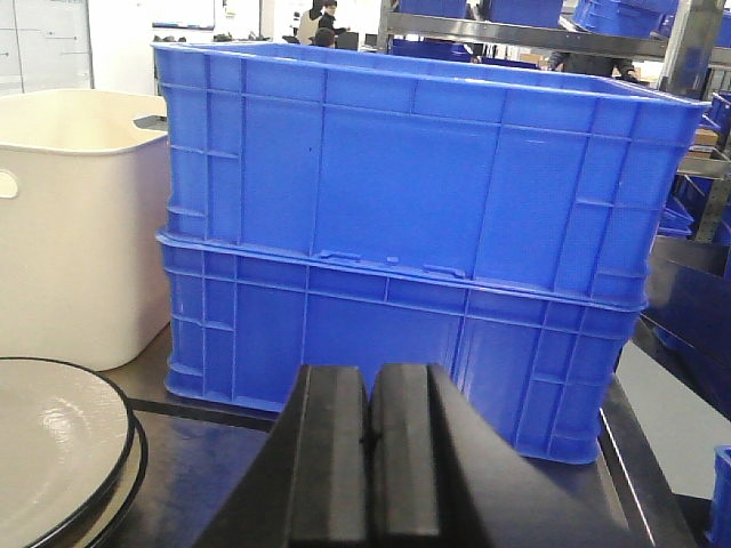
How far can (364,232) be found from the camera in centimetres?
47.2

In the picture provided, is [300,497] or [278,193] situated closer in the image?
[300,497]

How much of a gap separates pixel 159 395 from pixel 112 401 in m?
0.122

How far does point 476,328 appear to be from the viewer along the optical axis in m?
0.481

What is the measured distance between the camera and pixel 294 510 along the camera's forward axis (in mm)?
73

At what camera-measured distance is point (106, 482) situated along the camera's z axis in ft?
1.179

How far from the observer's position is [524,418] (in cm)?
50.7

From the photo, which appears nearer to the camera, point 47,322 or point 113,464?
point 113,464

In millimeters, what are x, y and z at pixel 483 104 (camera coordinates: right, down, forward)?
(88, -111, 419)

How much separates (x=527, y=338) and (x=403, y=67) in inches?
15.84

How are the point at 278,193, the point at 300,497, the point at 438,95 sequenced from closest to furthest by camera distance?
the point at 300,497 < the point at 438,95 < the point at 278,193

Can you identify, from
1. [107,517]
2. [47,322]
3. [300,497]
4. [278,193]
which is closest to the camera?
[300,497]

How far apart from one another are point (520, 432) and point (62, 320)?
0.444 meters

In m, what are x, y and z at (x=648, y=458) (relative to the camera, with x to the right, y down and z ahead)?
(0.249, 0.180, 0.501)

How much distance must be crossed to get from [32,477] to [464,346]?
0.333 meters

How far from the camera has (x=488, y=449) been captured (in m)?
0.083

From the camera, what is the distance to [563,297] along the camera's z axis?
0.451 meters

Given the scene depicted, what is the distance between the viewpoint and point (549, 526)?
0.064 m

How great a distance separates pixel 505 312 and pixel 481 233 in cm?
7.1

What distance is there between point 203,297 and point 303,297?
0.092 meters

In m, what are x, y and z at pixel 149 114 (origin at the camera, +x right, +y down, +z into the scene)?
(-0.309, -0.201, 0.821)

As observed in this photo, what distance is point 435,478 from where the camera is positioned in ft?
0.273

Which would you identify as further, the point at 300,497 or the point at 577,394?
the point at 577,394
